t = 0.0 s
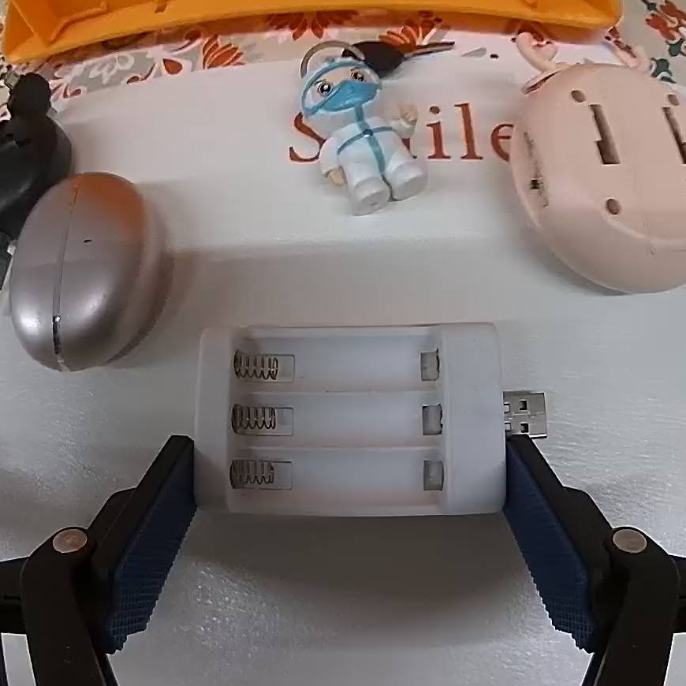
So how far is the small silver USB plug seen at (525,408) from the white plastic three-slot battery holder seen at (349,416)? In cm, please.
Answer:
roughly 4.8 centimetres
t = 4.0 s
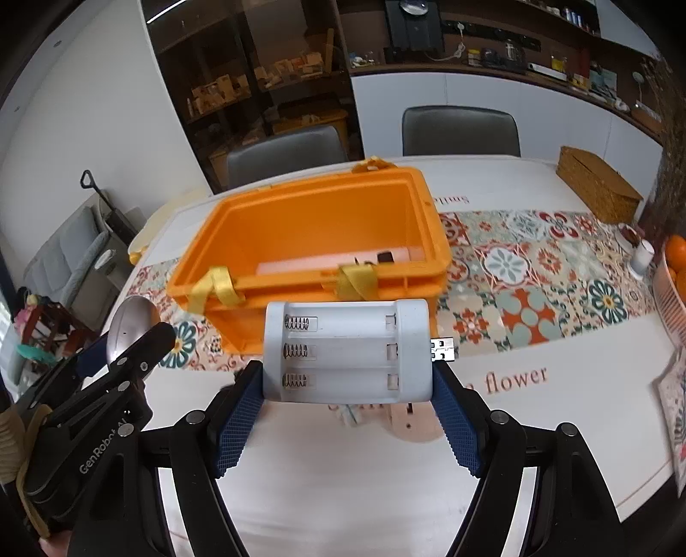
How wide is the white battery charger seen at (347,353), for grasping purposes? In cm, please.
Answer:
I'd estimate 4.7 centimetres.
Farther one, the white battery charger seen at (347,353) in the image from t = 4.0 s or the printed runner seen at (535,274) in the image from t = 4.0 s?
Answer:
The printed runner is deeper.
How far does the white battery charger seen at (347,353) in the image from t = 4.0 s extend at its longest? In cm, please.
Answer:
Estimated 7.4 centimetres.
